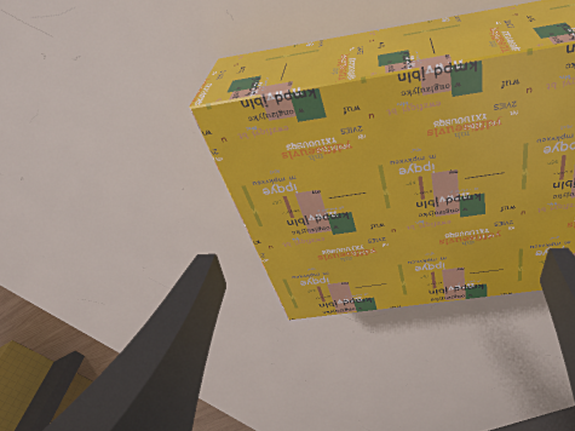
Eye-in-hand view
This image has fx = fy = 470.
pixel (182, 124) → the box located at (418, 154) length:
14 centimeters.
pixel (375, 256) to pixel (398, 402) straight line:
27 centimeters.
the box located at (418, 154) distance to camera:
22 centimeters.
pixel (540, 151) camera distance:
21 centimeters.
